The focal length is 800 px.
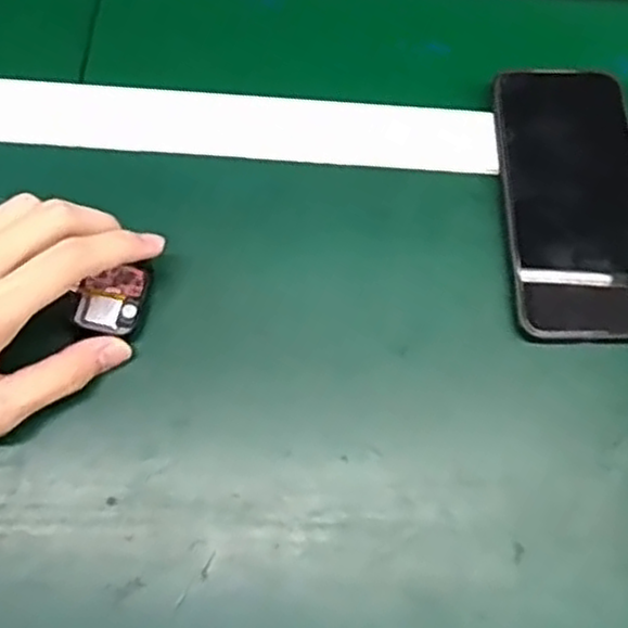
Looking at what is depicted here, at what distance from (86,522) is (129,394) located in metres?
0.061

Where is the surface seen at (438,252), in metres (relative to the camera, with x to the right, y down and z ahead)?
(0.068, -0.034, 0.431)

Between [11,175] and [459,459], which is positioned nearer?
[459,459]

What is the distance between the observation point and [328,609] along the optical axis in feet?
1.260

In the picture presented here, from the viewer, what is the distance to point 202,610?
38.2cm

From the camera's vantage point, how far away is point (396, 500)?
393 millimetres

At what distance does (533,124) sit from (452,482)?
7.92 inches

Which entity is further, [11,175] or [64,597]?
[11,175]

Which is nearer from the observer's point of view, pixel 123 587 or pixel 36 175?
pixel 123 587

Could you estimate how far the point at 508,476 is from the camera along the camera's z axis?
39.9cm

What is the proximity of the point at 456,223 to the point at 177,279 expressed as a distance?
15.5 centimetres

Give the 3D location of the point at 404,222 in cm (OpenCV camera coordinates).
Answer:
(5.0, -5.1, 43.7)

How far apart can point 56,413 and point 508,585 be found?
0.754 ft

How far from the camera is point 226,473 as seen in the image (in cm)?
39.7

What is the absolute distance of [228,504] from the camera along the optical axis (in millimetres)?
393

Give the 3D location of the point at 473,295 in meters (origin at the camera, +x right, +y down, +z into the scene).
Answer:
(0.085, -0.011, 0.423)

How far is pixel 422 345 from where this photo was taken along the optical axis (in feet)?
1.351

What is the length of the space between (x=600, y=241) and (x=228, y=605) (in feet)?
0.871

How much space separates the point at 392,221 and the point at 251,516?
0.552 feet

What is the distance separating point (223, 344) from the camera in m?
0.417

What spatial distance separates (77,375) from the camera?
39.3 centimetres
